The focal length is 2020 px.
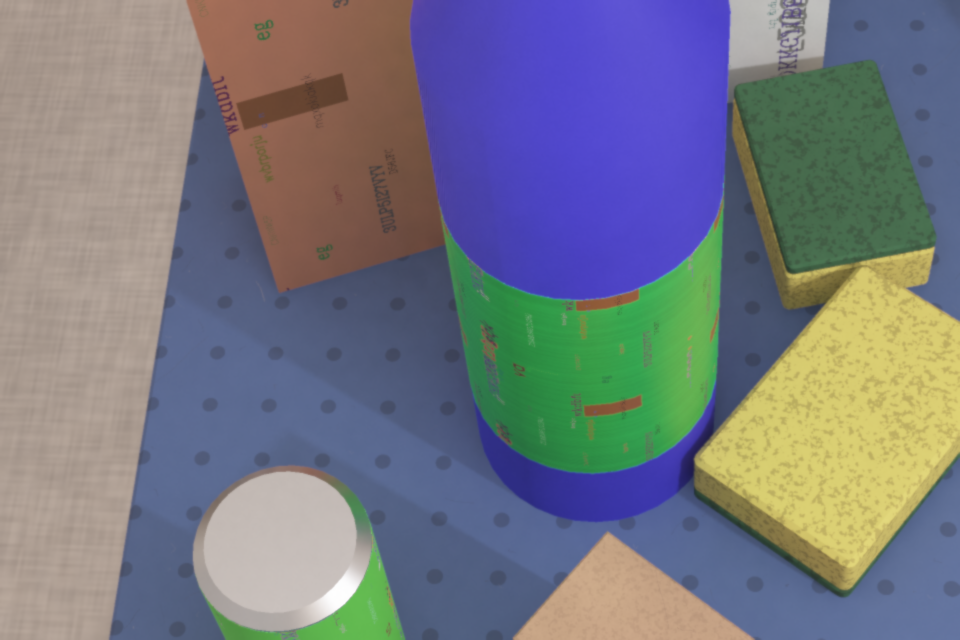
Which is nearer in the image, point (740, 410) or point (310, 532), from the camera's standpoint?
point (310, 532)

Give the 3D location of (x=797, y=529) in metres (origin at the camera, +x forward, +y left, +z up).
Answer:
(0.692, -0.109, -0.072)

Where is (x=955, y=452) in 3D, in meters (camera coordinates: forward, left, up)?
(0.719, -0.169, -0.047)

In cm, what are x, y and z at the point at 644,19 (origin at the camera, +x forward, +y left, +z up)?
(51.9, -4.2, 7.7)

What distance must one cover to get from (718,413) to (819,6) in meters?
0.161

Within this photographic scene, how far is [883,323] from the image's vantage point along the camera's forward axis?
0.730 metres

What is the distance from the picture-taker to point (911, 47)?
0.828 m

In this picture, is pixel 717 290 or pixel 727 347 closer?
pixel 717 290

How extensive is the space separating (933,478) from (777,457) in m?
0.057

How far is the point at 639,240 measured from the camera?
1.892ft

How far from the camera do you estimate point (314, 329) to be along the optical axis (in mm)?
782

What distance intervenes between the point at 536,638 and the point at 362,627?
60 millimetres

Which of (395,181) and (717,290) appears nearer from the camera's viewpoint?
(717,290)

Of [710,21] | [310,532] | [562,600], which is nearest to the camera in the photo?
[710,21]

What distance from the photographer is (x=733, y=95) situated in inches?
32.14

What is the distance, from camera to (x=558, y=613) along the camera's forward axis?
63.4 cm

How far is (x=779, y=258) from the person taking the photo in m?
0.756

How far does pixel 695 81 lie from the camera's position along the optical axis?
536mm

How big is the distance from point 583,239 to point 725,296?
8.48 inches

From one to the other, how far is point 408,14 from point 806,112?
0.182 m

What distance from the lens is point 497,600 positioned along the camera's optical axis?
718mm

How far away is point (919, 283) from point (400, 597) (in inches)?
9.06

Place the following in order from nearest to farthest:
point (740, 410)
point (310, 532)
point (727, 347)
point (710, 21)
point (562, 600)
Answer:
point (710, 21), point (310, 532), point (562, 600), point (740, 410), point (727, 347)
